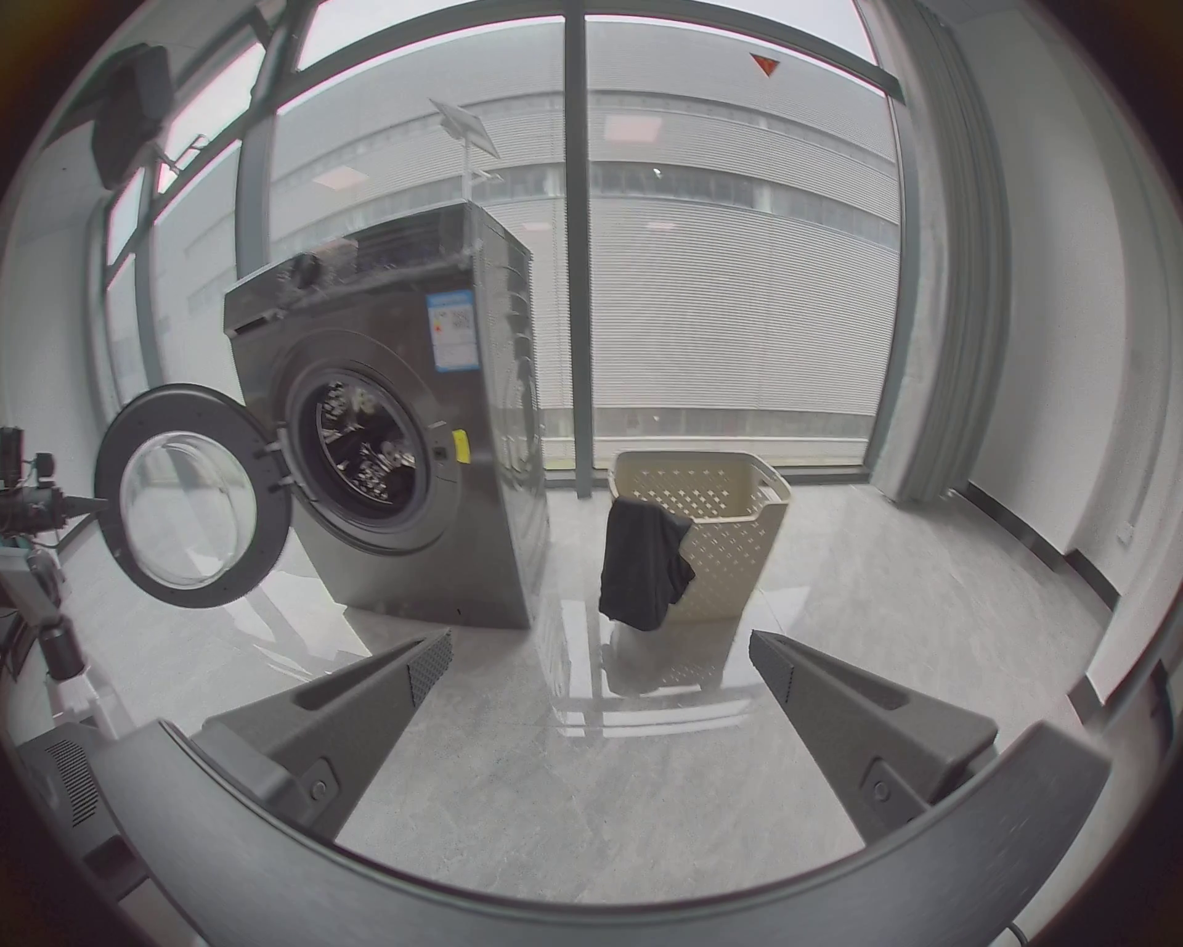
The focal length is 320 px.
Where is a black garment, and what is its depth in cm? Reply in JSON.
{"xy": [647, 577], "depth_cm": 57.5}
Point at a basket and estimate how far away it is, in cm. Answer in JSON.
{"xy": [733, 498], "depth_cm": 81.9}
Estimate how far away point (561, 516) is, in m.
1.165
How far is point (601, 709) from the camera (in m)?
0.546
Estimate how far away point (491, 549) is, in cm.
58.6
